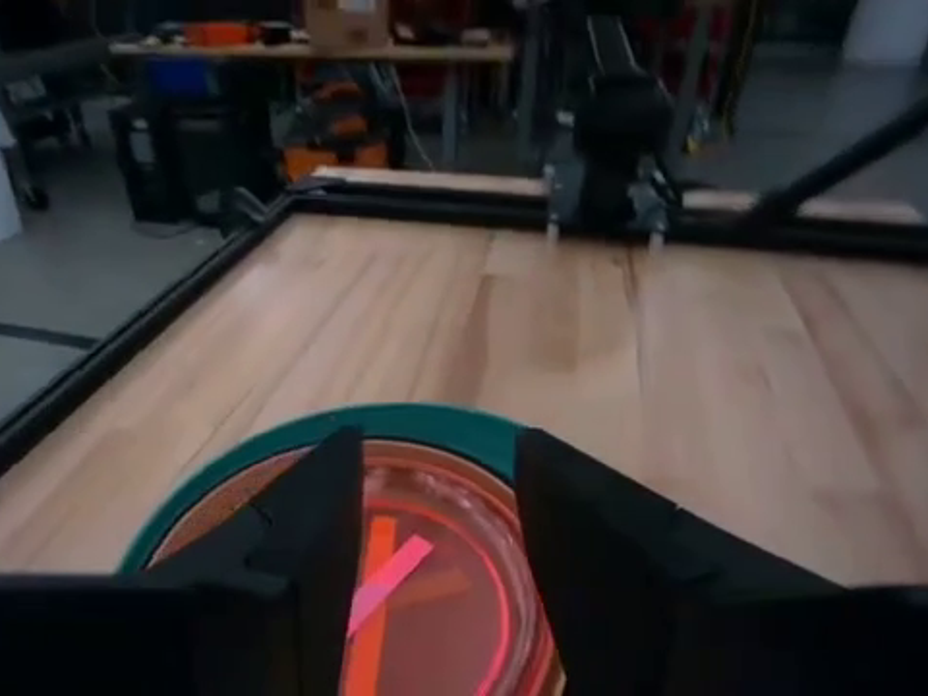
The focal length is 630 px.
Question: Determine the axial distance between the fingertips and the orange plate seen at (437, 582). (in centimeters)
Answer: Counting only the direction the gripper points, the orange plate seen at (437, 582) is ahead of the jaw tips by 13.7cm.

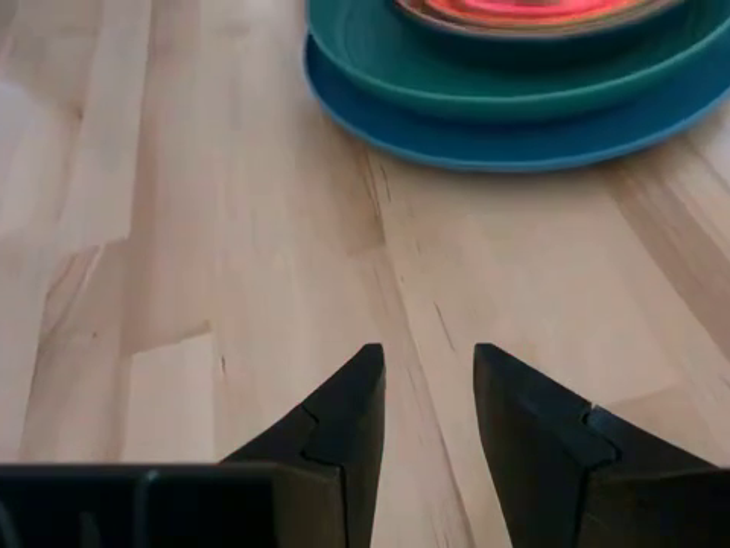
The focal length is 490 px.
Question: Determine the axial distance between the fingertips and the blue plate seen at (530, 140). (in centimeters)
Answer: Counting only the direction the gripper points, the blue plate seen at (530, 140) is ahead of the jaw tips by 15.0cm.

